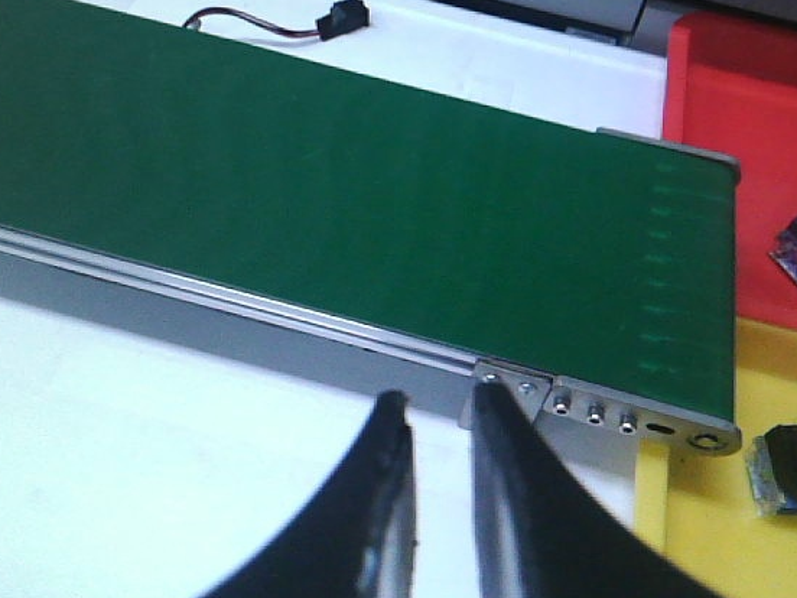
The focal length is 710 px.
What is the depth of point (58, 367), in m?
0.351
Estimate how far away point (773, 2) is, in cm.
47.3
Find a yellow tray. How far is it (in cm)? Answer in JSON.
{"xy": [773, 564], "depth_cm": 32.7}
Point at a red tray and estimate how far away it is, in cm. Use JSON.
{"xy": [791, 101], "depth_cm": 51.7}
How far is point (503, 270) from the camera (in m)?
0.325
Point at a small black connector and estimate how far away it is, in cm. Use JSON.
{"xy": [348, 15], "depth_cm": 51.0}
